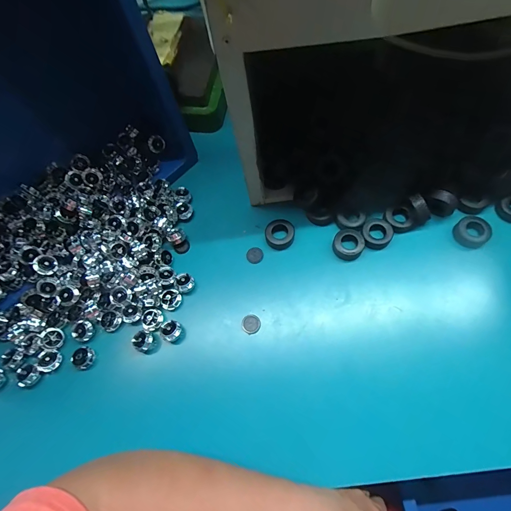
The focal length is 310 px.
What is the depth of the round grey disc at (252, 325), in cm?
37.3
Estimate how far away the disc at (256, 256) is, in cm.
40.0
